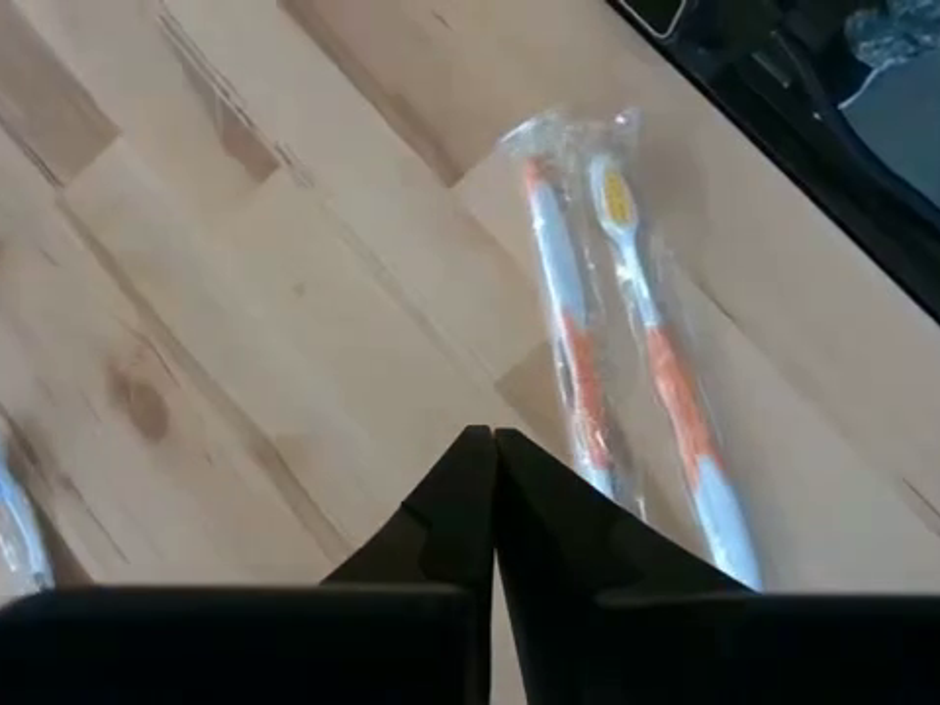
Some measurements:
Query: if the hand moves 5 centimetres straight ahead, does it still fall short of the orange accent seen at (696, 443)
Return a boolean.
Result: true
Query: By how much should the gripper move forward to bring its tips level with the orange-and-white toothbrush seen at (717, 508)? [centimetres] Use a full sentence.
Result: Along the gripper's pointing direction, the orange-and-white toothbrush seen at (717, 508) lies ahead of the fingertips by 9.9 centimetres.
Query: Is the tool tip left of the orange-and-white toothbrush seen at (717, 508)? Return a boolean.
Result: true
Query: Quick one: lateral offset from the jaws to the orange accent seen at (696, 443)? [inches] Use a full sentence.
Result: To line the gripper up with the orange accent seen at (696, 443), it needs to move 3.3 inches to the right.
